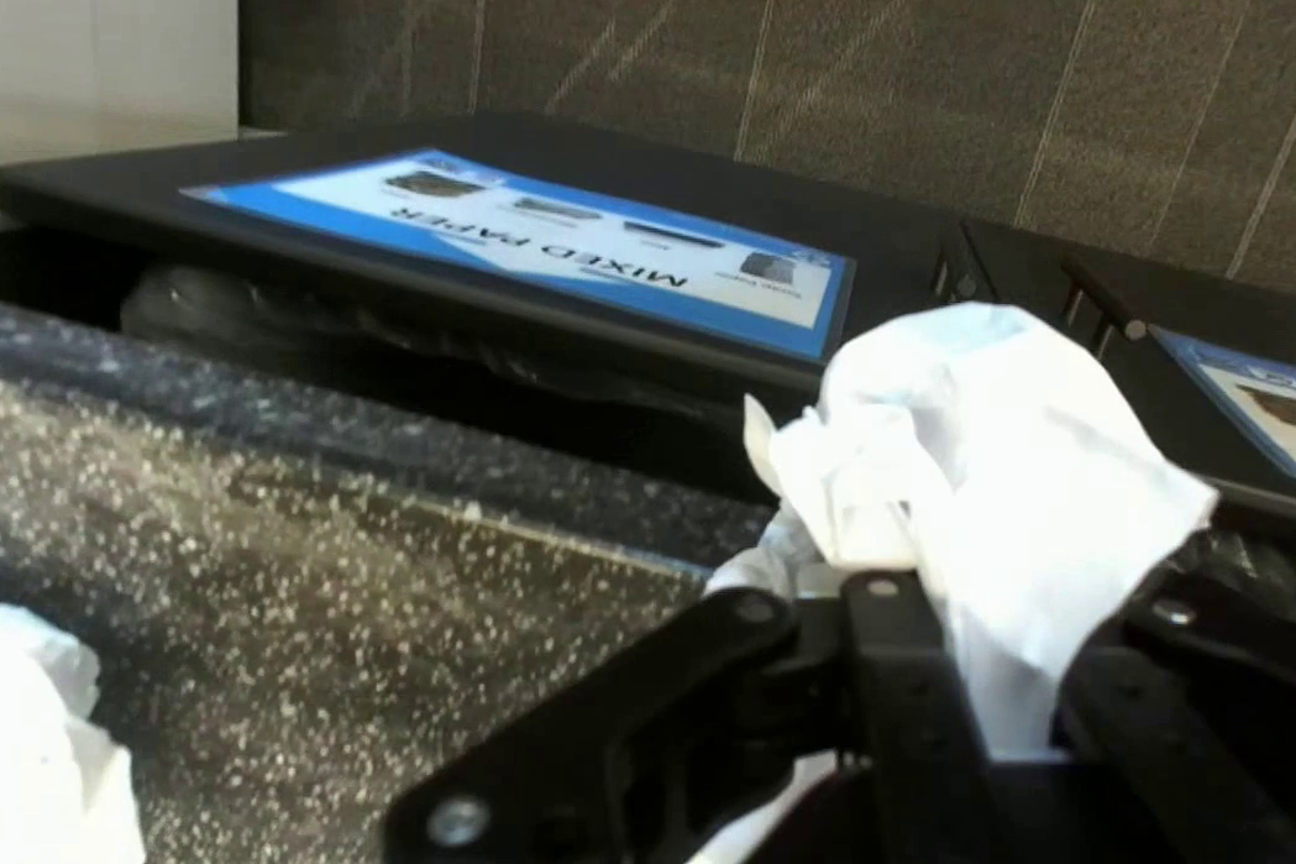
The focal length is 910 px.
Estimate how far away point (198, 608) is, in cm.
21.2
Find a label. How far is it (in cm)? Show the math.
Pixel: (697, 272)
Endpoints: (309, 172), (835, 309)
Apparent size = √((835 − 309)² + (309 − 172)²) = 544 px
Physical size ≈ 28.1 cm
Depth = focal length × physical size ÷ apparent size = 910 × 28.1 ÷ 544 = 47.0 cm
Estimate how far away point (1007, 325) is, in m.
0.151
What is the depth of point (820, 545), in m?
0.146
